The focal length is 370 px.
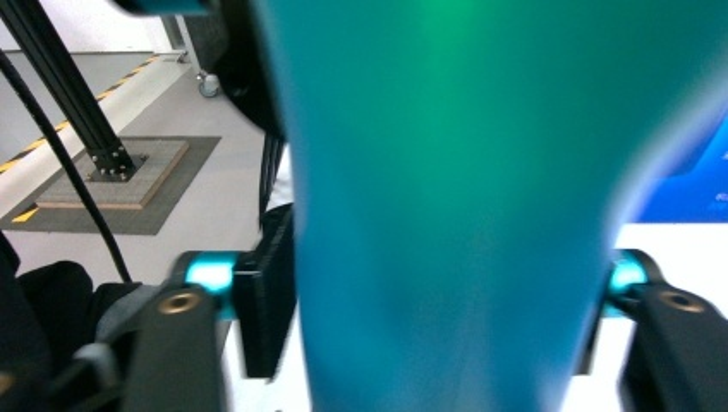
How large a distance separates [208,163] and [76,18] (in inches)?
70.90

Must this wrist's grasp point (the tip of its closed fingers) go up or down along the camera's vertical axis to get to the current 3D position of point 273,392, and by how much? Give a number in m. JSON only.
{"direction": "down", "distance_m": 0.093}

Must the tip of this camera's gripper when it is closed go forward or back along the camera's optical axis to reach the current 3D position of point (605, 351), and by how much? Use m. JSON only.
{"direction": "forward", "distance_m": 0.093}

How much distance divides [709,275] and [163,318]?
31.4 cm

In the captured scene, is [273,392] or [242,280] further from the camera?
[273,392]

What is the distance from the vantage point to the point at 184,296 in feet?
0.224

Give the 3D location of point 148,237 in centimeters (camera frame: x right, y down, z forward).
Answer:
(-68.7, 10.3, 118.6)

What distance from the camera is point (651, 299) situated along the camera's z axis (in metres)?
0.063

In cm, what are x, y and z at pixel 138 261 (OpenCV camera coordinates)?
(-67.5, 16.9, 111.1)

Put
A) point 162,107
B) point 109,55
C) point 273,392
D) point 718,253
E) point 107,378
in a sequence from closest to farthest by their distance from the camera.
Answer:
point 107,378
point 273,392
point 718,253
point 162,107
point 109,55

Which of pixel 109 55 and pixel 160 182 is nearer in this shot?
pixel 160 182

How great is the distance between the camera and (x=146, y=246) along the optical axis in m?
1.157

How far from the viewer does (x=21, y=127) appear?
69.71 inches

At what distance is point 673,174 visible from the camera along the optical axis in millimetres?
246

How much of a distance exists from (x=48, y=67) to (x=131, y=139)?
1.549ft

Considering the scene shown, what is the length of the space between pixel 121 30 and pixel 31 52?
150.8 cm

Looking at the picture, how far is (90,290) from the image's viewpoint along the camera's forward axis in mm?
332

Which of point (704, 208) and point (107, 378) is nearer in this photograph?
point (107, 378)

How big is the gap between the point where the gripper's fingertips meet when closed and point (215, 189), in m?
1.360

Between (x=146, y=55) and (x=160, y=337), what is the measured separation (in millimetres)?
2902

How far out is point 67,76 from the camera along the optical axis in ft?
3.895

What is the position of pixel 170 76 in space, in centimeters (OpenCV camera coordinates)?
(-113.7, -76.2, 218.9)

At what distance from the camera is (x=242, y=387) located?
0.200 metres

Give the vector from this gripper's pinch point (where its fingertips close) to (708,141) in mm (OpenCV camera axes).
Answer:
(204, -46, 116)

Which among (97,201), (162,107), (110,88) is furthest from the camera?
(110,88)

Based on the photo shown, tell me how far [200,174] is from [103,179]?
346mm

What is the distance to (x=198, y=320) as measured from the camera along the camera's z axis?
0.062 meters
